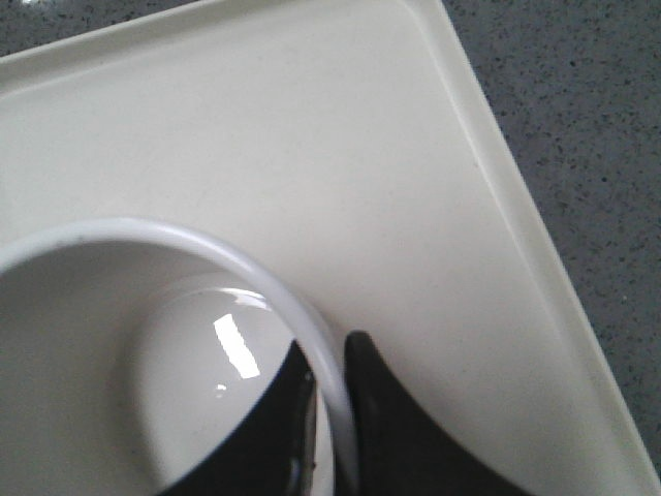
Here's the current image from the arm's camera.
Work out how far the plate at (x=362, y=154) is from the camera's viewpoint. Report lengths in centimeters. Round it. -> 22
Find the real distance, not the image one, between the plate at (x=362, y=154) and the spot at pixel (x=642, y=47). Report lengths in centimeters. Round it. -> 14
Estimate depth: the spot at pixel (x=253, y=302). Report lengths in centimeters. Round it. -> 18
How far is it from the spot at pixel (x=398, y=85) over to the spot at pixel (x=98, y=243)? Report lengths in centimeters. Round it. -> 15
